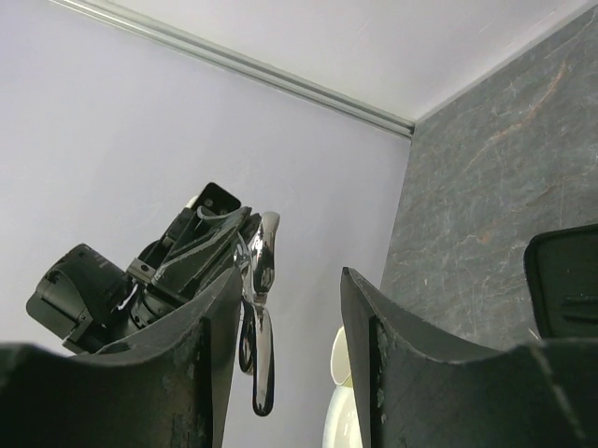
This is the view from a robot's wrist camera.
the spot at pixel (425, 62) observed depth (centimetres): 61.5
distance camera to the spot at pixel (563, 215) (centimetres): 36.5
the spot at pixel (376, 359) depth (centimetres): 8.7
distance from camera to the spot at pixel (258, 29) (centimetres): 65.8
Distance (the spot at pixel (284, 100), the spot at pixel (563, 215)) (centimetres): 57.0
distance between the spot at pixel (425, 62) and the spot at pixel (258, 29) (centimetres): 30.2
